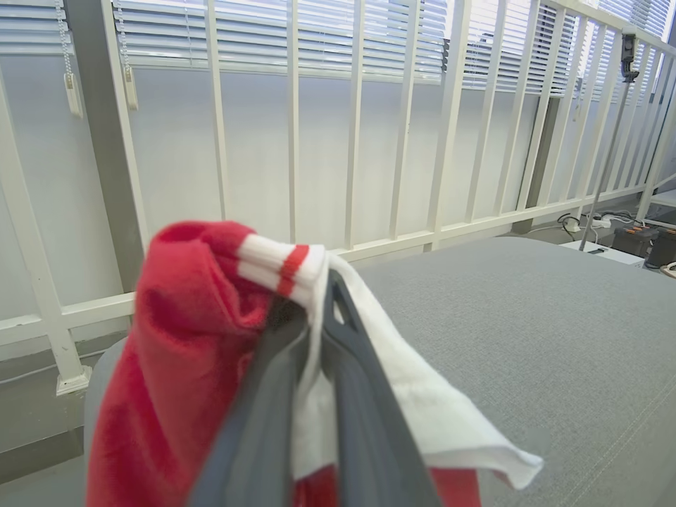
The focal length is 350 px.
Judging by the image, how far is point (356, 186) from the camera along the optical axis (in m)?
1.083

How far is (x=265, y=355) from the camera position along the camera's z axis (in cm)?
7.3

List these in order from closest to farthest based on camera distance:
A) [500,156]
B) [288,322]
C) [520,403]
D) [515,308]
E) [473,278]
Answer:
[288,322], [520,403], [515,308], [473,278], [500,156]

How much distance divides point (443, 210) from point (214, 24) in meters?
0.971

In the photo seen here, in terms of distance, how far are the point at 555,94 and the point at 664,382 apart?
1426mm

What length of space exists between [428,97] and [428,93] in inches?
0.50

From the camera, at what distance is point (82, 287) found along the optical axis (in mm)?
878

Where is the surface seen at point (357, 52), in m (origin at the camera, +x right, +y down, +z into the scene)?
(0.049, -0.514, 0.876)

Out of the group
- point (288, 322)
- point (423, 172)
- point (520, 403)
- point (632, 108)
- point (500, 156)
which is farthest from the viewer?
point (632, 108)

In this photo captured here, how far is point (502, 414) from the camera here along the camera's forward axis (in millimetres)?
343

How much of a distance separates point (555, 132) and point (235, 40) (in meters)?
1.425

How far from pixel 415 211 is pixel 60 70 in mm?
1109

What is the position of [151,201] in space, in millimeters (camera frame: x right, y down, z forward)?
(-503, -143, 881)

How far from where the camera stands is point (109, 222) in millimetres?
827

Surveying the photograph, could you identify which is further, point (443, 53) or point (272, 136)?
point (443, 53)

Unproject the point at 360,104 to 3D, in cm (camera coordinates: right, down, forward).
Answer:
(6.5, -42.9, 99.5)

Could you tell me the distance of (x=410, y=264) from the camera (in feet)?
2.146

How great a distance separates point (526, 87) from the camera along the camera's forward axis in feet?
4.502

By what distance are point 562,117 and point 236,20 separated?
56.99 inches

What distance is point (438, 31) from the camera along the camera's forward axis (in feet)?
3.412

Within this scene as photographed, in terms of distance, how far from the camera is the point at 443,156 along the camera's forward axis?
3.811ft

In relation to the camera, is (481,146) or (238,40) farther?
(481,146)

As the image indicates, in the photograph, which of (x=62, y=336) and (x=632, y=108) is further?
(x=632, y=108)
